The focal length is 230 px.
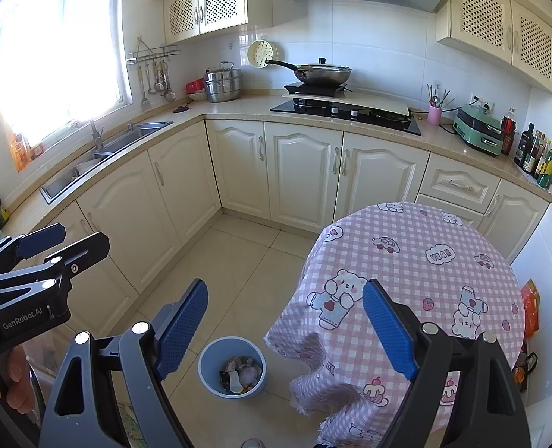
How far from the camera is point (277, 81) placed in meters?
1.413

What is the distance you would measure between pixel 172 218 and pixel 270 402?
107.2 cm

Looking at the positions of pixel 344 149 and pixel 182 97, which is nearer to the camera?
pixel 344 149

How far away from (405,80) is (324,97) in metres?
0.608

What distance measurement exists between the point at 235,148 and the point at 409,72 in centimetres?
117.3

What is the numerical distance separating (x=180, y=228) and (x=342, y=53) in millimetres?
1486

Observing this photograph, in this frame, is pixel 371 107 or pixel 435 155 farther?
pixel 371 107

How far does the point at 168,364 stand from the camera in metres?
0.071

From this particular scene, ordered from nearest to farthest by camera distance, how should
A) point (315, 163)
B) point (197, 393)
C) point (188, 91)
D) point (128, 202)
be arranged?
point (197, 393)
point (128, 202)
point (315, 163)
point (188, 91)

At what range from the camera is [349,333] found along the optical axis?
0.340 meters

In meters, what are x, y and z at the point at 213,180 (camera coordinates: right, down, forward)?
(-0.420, -0.286, 1.477)

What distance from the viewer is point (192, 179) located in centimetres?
129.3

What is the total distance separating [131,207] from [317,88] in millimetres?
1095

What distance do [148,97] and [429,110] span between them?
1862 mm

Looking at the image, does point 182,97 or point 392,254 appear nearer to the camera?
point 392,254

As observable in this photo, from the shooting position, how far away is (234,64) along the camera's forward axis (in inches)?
56.57

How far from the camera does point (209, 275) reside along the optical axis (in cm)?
130.1

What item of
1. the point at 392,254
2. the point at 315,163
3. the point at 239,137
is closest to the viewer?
the point at 392,254

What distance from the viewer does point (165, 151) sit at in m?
1.032

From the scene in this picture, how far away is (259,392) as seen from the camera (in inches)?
29.14

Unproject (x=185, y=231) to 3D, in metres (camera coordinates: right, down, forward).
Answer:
(-0.564, 0.050, 1.366)

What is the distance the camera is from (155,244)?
1151 mm

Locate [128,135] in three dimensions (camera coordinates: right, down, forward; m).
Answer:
(-0.928, -0.545, 1.146)
